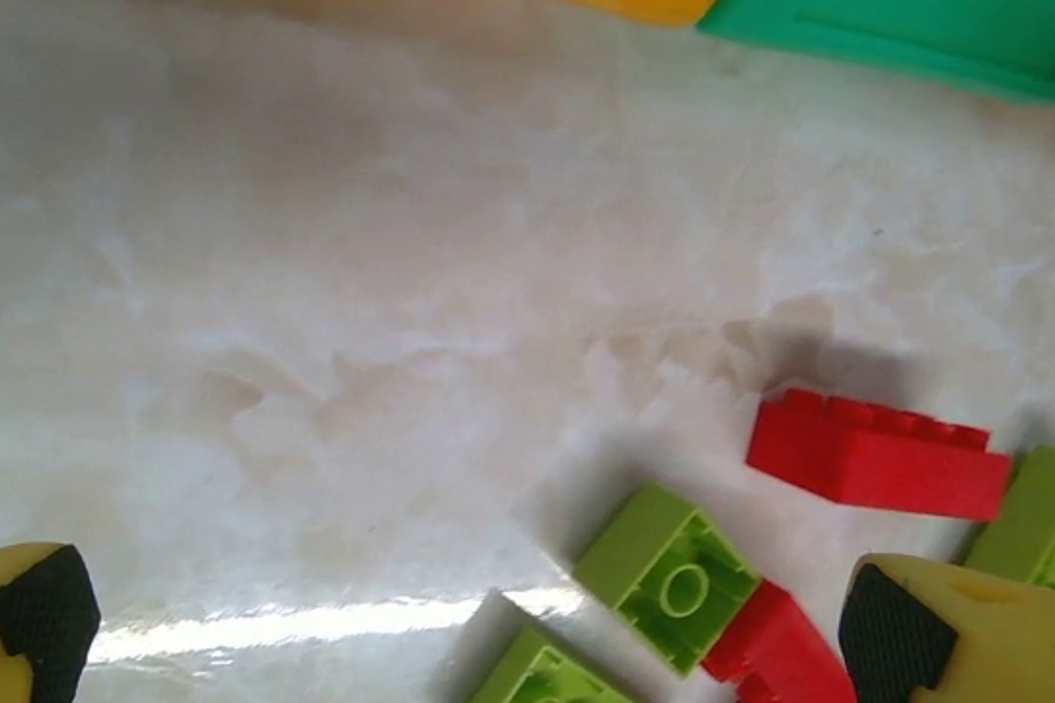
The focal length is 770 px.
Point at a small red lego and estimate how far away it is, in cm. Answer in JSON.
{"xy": [853, 452], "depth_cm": 18.6}
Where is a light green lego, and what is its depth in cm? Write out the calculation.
Location: (662, 569)
Edges: (614, 522), (727, 626)
Size in the image = √((727 − 614)² + (626 − 522)²) = 154 px
Actual size ≈ 3.6 cm
Depth = focal length × actual size ÷ size in the image = 770 × 3.6 ÷ 154 = 18.0 cm
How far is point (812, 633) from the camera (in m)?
0.19
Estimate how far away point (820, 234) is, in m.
0.21
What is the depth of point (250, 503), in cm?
16.3
